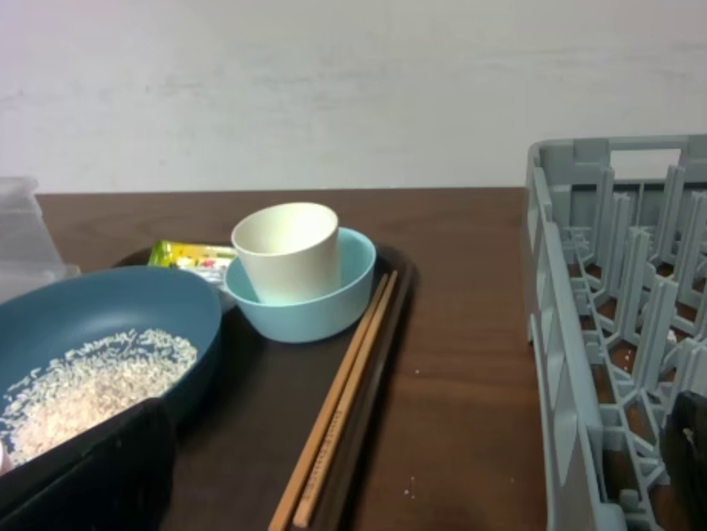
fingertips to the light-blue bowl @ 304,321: 273 mm
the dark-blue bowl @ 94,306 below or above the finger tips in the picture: above
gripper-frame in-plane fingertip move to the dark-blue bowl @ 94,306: 258 mm left, then 131 mm down
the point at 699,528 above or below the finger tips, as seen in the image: below
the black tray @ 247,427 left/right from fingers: 104 mm left
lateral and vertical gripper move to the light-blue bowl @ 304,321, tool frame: 78 mm left, then 119 mm down
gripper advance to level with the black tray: 168 mm
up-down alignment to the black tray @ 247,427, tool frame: 156 mm down
